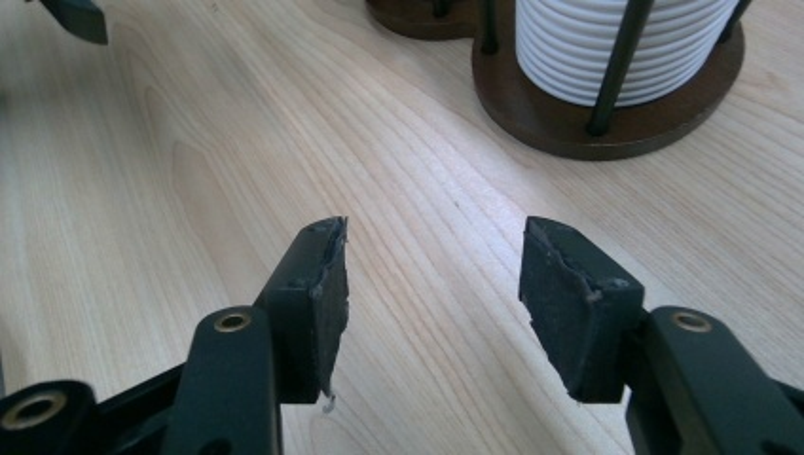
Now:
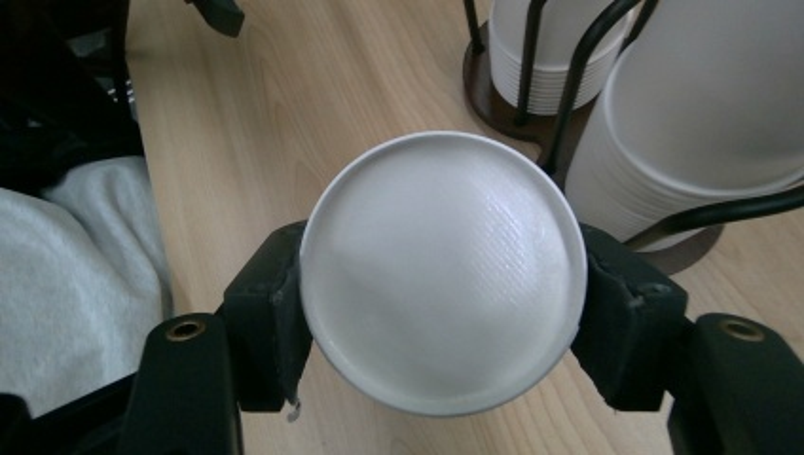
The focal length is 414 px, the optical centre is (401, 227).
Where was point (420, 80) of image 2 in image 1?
[314, 18]
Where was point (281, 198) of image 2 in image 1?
[155, 187]
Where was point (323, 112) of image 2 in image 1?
[203, 81]
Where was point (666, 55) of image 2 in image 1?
out of view
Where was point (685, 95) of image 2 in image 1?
out of view
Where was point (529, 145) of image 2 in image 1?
[459, 41]
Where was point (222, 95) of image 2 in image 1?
[81, 98]
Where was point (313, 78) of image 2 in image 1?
[190, 52]
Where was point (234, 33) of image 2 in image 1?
moved
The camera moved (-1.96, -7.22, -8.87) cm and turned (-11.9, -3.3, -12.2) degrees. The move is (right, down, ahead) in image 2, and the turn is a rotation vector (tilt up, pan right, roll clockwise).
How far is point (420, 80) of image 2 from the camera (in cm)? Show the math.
Same point in image 1: (314, 18)
Lens distortion: small
Corrected for the turn = (314, 18) rotated by (11.9, 3.3, 12.2) degrees = (390, -116)
Shift in y = -116 - 80 = -196 px
Pixels from centre = -116 - 227 = -343 px
Depth = (focal length × move down - pixels from centre × move ahead) / shift = (414 × (-7.22) - (-343) × (-8.87)) / (-196) = (-2989.08 - 3042.41) / (-196) = -6031.49 / (-196) = 30.8 cm
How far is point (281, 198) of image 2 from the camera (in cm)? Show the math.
Same point in image 1: (155, 187)
Lens distortion: small
Corrected for the turn = (155, 187) rotated by (11.9, 3.3, 12.2) degrees = (197, 50)
Shift in y = 50 - 198 = -148 px
Pixels from centre = 50 - 227 = -177 px
Depth = (focal length × move down - pixels from centre × move ahead) / shift = (414 × (-7.22) - (-177) × (-8.87)) / (-148) = (-2989.08 - 1569.99) / (-148) = -4559.07 / (-148) = 30.8 cm
